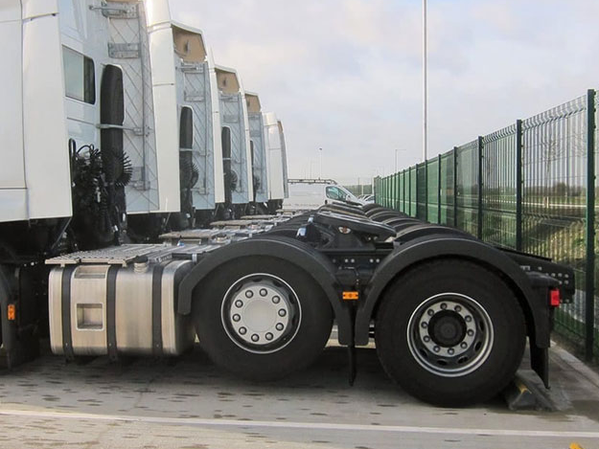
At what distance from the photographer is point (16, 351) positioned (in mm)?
6929

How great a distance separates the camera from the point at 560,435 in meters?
5.72

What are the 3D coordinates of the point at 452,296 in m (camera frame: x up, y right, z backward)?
(-0.53, 1.12, -6.30)

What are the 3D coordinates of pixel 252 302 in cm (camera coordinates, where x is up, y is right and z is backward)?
(-60, -37, -659)

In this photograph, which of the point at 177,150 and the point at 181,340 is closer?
the point at 181,340

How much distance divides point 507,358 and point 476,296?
1.65 ft

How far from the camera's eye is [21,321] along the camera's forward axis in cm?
695

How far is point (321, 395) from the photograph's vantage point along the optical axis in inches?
265

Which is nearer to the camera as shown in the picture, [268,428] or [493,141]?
[268,428]

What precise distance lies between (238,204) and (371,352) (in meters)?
12.3

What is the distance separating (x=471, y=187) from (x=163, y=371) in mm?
7036

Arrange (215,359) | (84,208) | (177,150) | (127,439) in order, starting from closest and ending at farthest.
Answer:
(127,439)
(215,359)
(84,208)
(177,150)

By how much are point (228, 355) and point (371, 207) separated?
327 inches

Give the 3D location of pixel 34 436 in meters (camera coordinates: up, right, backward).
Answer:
(-1.39, -1.75, -5.50)

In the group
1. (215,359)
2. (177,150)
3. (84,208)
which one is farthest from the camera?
(177,150)

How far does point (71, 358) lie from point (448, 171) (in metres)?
10.3

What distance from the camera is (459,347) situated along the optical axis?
6382 mm

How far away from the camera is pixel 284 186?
3110 cm

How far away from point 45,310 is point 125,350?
983mm

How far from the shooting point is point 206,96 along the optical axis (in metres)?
15.0

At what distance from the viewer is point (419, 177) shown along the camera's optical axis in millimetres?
22007

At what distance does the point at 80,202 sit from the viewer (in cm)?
783

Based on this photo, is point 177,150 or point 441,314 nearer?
point 441,314
